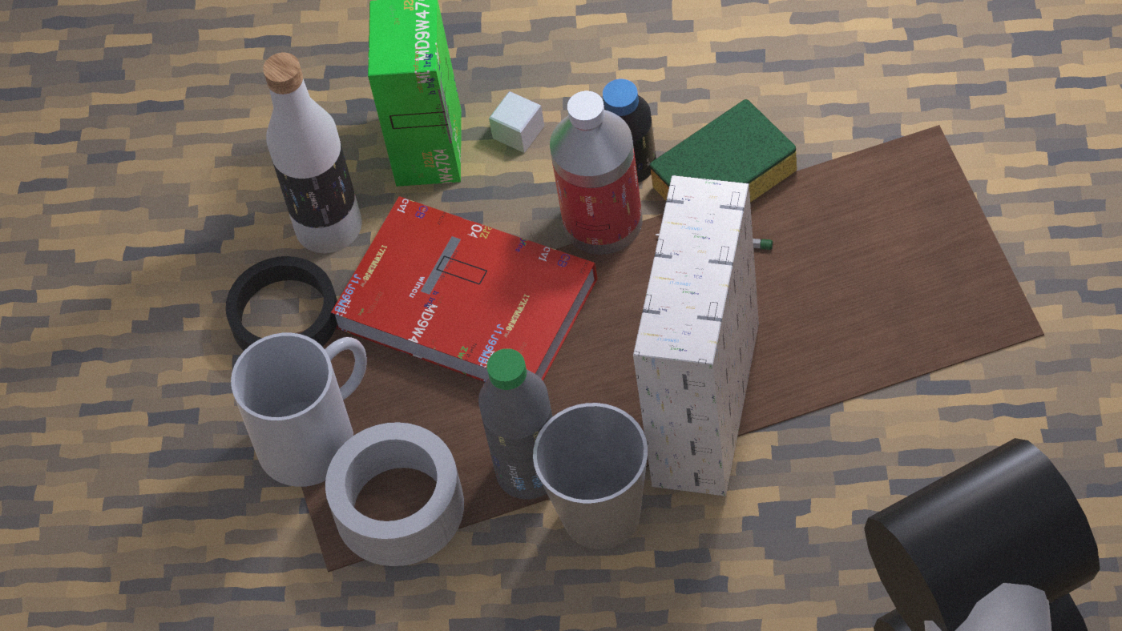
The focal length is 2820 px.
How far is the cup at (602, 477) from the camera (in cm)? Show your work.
Real size ≈ 11.8 cm
Edges: (567, 408), (632, 534)
Apparent size = √((632 − 567)² + (534 − 408)²) = 142 px
Depth = focal length × real size ÷ apparent size = 2820 × 11.8 ÷ 142 = 234.3 cm
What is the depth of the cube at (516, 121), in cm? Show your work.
Real size ≈ 4.4 cm
Edges: (506, 144), (527, 99)
Apparent size = √((527 − 506)² + (144 − 99)²) = 50 px
Depth = focal length × real size ÷ apparent size = 2820 × 4.4 ÷ 50 = 248.2 cm
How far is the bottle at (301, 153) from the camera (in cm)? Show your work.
Real size ≈ 5.9 cm
Edges: (272, 162), (340, 142)
Apparent size = √((340 − 272)² + (162 − 142)²) = 71 px
Depth = focal length × real size ÷ apparent size = 2820 × 5.9 ÷ 71 = 234.3 cm
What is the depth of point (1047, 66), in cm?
251.3
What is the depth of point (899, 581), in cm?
189.3
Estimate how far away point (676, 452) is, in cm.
226.4
